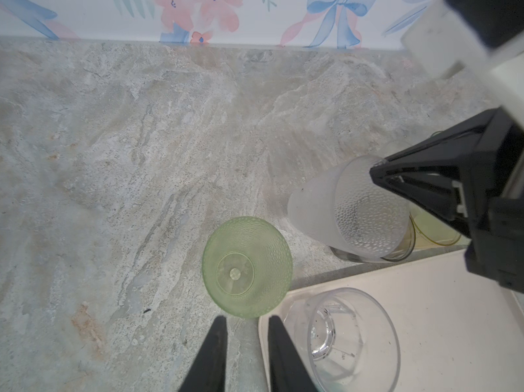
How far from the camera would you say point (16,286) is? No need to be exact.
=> I'd say 0.22 m.
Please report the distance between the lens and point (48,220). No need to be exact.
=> I'd say 0.25 m.
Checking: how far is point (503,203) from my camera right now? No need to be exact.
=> Roughly 0.10 m from the viewpoint.
